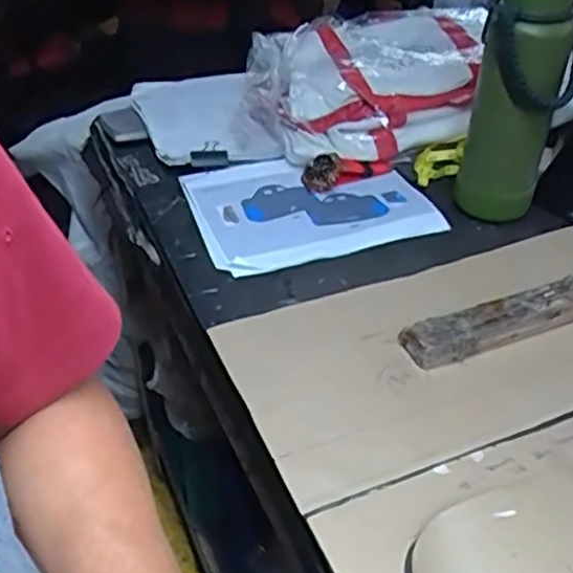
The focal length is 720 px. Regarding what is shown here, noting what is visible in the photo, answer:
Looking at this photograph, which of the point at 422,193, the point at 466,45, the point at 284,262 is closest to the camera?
the point at 284,262

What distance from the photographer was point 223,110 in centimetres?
111.0

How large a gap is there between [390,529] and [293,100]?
63.9 centimetres

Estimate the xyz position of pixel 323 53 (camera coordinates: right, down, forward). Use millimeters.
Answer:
(54, -346, 1074)

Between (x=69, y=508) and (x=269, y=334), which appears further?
(x=269, y=334)

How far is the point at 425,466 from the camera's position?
0.600 meters

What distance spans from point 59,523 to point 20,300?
10.5 cm

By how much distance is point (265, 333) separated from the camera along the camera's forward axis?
2.404 ft

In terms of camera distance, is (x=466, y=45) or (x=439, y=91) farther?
(x=466, y=45)

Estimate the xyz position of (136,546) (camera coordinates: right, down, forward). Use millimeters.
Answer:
(-66, 114, 311)

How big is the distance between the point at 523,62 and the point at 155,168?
0.513 meters

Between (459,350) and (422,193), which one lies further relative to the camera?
(422,193)

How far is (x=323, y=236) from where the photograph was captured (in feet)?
2.948

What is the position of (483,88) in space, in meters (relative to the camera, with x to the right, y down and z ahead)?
(0.243, -0.244, 0.892)

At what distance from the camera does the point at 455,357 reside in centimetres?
69.3

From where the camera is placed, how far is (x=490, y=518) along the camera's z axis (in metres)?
0.542

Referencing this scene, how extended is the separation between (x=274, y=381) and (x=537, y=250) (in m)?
0.377

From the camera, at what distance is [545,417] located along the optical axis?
0.633m

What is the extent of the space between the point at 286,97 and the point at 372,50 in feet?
0.512

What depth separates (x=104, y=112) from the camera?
44.79 inches

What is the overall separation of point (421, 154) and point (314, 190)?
165mm

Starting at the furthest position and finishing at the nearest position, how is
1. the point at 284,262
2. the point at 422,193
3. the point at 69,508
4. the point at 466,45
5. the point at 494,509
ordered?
1. the point at 466,45
2. the point at 422,193
3. the point at 284,262
4. the point at 494,509
5. the point at 69,508

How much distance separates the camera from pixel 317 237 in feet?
2.959
